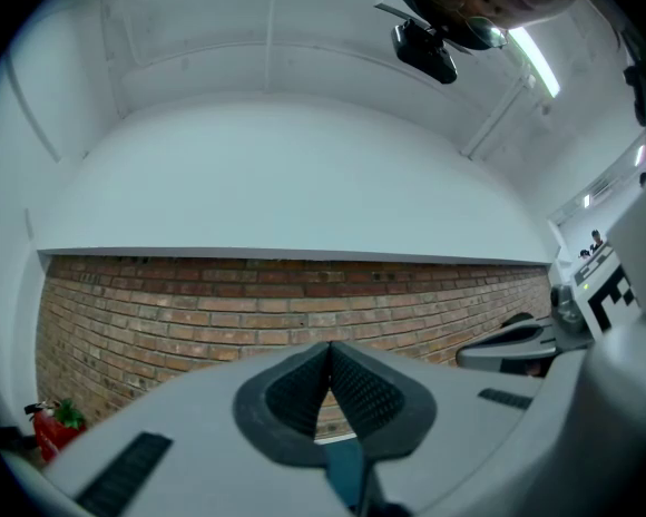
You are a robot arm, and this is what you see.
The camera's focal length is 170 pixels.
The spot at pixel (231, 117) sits 85 cm from the camera.
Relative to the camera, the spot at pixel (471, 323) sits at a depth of 71 cm.
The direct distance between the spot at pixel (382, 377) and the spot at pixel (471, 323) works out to 108 cm.
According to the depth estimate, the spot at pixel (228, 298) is 58 cm from the camera.
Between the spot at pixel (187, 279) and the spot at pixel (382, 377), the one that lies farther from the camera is the spot at pixel (187, 279).
